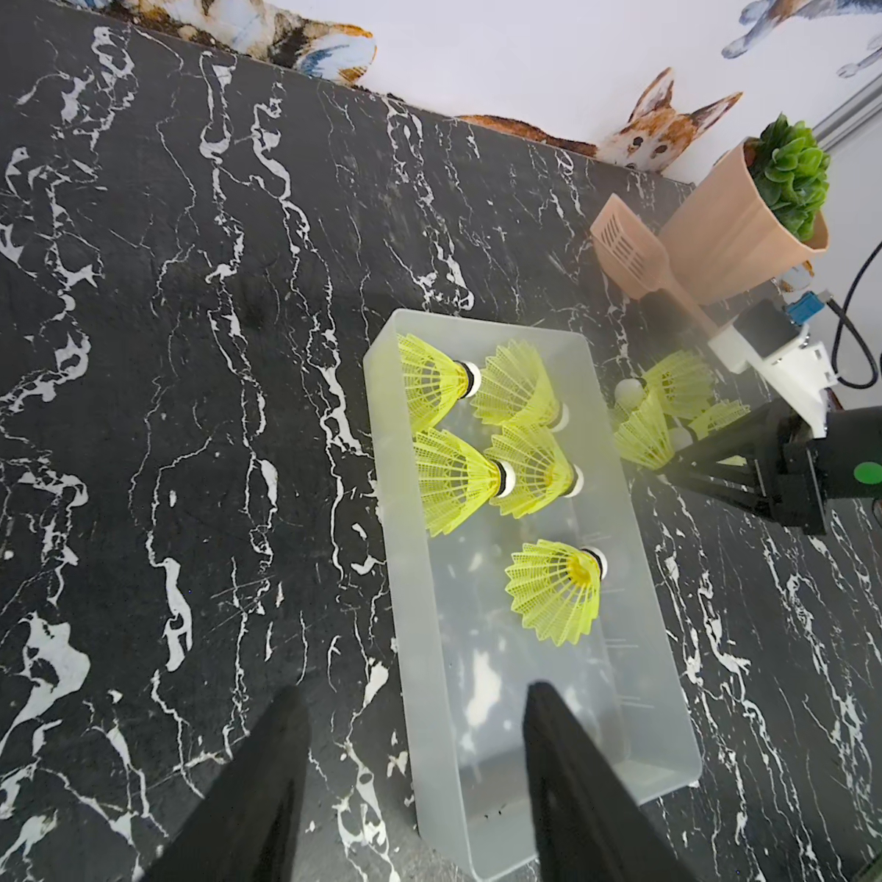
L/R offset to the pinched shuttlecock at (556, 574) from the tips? 9.1 centimetres to the right
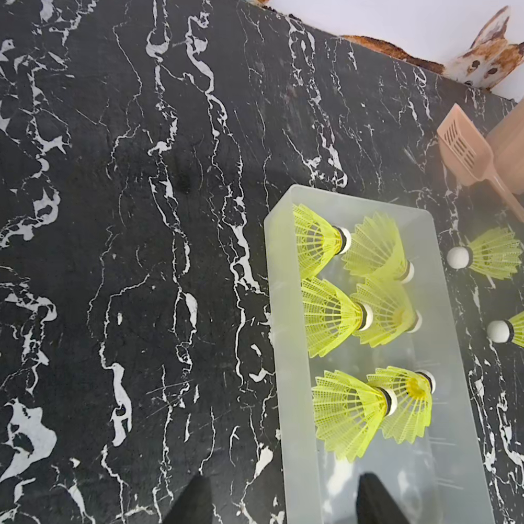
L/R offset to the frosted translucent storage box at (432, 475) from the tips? 14.5 centimetres to the right
